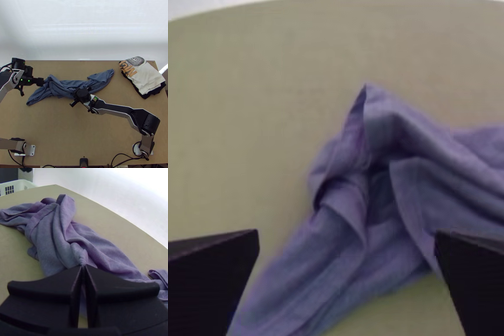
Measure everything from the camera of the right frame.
Looking from the camera, how much further away is the point at (318, 71) than the point at (436, 149)? I need it in m. 0.091
At what distance from the camera does the point at (286, 152) appear? I need it in m. 0.274
Looking at this photo, is the point at (213, 192) or the point at (405, 89) farther from where the picture was taken? point at (405, 89)
